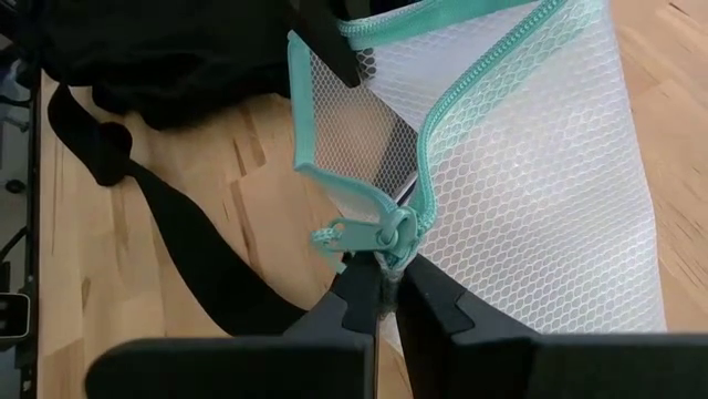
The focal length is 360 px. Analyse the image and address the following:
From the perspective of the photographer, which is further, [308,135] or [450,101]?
[308,135]

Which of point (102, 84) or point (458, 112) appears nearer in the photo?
point (458, 112)

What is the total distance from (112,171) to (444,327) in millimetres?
418

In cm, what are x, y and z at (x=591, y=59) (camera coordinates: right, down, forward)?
(8.9, -5.3, 13.3)

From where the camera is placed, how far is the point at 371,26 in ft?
0.462

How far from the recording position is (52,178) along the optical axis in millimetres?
416

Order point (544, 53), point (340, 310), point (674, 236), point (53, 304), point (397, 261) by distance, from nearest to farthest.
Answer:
1. point (340, 310)
2. point (397, 261)
3. point (544, 53)
4. point (674, 236)
5. point (53, 304)

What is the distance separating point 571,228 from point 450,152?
0.068m

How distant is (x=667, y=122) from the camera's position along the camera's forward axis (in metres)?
0.247

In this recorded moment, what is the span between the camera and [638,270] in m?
0.160

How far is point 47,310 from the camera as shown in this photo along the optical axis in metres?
0.347

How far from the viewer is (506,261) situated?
135mm

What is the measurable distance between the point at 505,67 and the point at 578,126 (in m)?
0.042

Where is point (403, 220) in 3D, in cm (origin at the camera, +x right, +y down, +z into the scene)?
(1.3, 0.5, 9.2)

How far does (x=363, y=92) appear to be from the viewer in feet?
0.512

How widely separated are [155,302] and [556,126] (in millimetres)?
330

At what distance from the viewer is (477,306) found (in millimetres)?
67
